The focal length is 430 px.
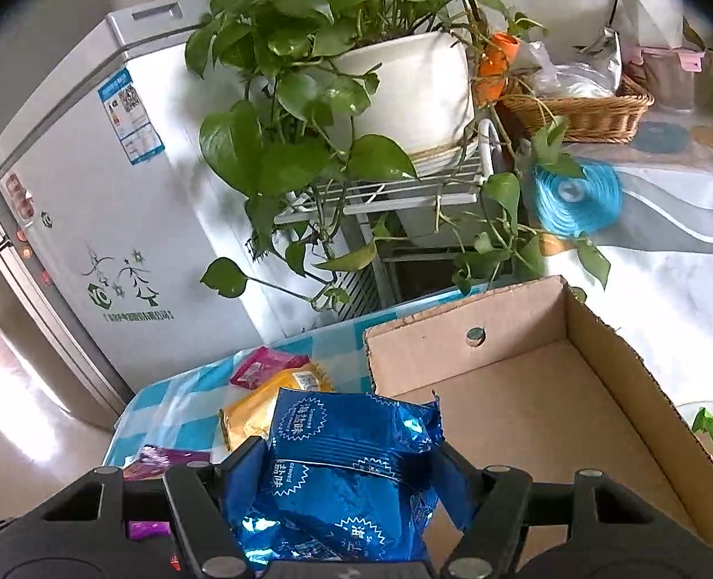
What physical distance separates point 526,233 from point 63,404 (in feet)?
4.412

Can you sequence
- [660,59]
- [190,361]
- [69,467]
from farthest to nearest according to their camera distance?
[69,467]
[190,361]
[660,59]

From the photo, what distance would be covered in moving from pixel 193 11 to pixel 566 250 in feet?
1.745

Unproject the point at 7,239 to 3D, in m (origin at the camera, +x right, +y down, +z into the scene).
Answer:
(-0.717, -0.128, 0.659)

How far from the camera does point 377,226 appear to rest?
1.383ft

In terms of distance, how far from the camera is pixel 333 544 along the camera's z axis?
0.106 meters

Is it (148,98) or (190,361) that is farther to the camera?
(190,361)

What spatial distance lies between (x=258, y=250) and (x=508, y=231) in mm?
301

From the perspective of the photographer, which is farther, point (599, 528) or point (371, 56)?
point (371, 56)

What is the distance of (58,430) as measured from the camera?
3.565ft

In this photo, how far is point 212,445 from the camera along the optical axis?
413 millimetres

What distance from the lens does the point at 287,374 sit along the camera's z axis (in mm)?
403

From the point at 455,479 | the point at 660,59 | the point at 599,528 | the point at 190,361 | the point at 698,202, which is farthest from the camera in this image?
the point at 190,361

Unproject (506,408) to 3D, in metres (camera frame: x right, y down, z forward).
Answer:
(0.127, 0.098, 0.333)

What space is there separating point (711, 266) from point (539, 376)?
0.920ft

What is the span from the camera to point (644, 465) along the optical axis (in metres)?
0.240

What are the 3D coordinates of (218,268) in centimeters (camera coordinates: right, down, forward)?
(-14.5, -2.4, 43.4)

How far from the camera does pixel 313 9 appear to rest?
0.888ft

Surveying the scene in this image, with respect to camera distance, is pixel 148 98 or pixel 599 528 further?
pixel 148 98

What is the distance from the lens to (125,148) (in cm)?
42.5

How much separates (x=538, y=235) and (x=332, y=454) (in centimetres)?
37.9

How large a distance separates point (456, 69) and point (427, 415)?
38.2 cm

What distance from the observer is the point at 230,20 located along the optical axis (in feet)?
1.026
